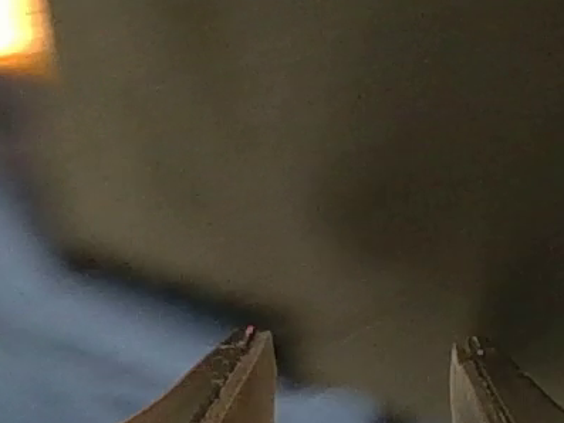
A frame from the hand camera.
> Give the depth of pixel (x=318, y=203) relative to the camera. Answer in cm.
Approximately 15.4 centimeters.
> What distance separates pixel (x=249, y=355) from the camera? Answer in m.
Maybe 0.131 meters.
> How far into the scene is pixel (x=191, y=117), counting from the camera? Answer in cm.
Roughly 15.5 centimeters from the viewpoint.
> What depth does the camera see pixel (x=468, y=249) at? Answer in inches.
Pixel (x=468, y=249) sits about 5.9 inches away.
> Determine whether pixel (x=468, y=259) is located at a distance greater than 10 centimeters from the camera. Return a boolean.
True
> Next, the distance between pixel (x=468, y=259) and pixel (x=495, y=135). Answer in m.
Around 0.024 meters, point to point.
